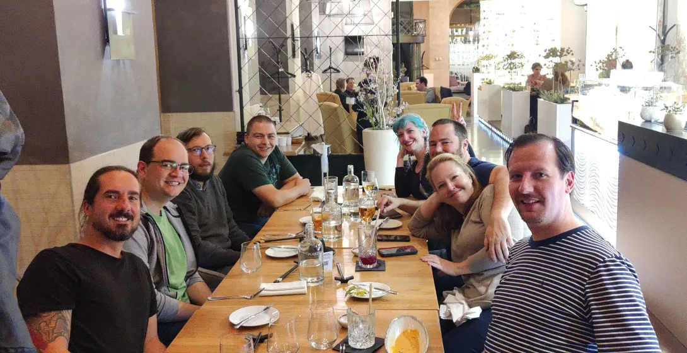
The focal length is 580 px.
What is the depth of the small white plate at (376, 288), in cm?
203.3
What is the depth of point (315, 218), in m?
2.895
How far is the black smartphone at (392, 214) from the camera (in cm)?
336.1
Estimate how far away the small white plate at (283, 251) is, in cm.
258.8
